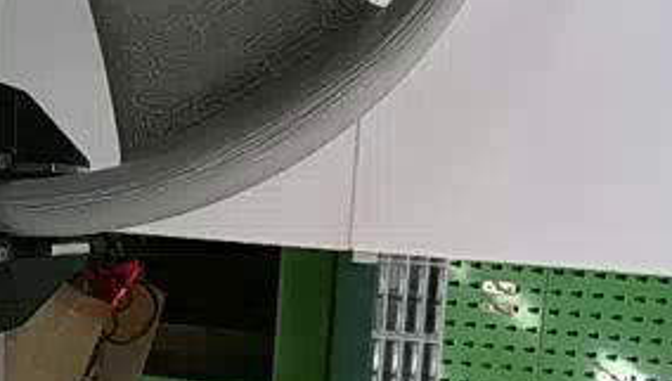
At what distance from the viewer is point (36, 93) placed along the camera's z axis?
40.1cm

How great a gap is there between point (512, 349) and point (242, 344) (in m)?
0.668

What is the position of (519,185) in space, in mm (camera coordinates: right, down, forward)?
(138, -3, 401)

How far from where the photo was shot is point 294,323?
522 millimetres

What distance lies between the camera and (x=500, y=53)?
1.315ft

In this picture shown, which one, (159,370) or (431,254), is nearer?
(431,254)

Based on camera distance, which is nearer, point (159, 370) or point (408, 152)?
point (408, 152)

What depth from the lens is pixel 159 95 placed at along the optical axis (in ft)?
0.447

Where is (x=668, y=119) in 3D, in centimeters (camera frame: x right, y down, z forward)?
(24.6, -5.3, 40.1)

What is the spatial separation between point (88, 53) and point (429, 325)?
2.994 feet

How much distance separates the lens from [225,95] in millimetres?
135

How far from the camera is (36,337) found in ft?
2.326

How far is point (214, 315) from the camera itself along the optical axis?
4.192ft

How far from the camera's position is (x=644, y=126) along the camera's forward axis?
401 mm

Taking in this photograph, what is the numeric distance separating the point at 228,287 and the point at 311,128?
122.1 centimetres

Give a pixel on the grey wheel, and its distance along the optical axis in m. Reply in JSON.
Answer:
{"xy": [322, 107], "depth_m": 0.115}

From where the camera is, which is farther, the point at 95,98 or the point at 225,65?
the point at 95,98

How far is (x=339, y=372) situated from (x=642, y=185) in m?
0.273
